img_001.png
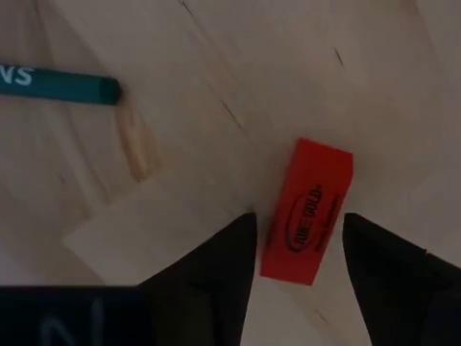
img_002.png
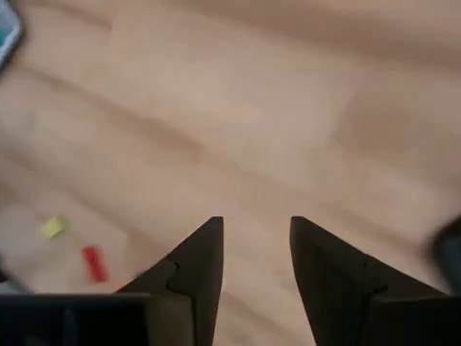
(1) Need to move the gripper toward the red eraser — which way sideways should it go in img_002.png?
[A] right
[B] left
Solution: [B] left
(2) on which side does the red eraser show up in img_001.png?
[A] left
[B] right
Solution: [B] right
